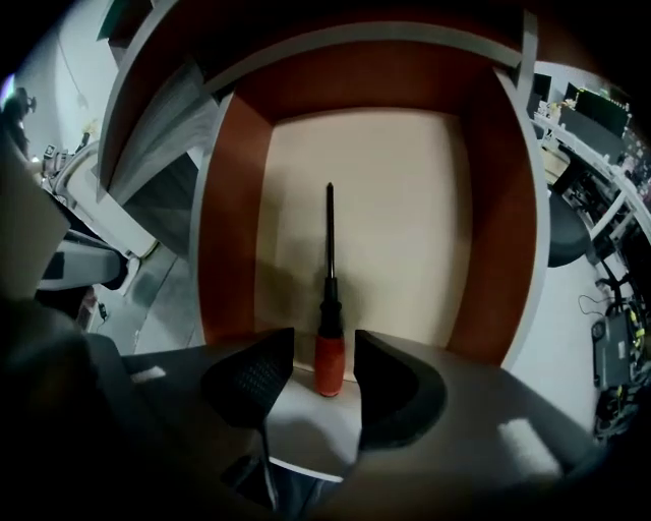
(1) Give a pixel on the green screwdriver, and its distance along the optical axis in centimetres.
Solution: no green screwdriver in view
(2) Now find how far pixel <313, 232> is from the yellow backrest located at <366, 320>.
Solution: can't see any yellow backrest
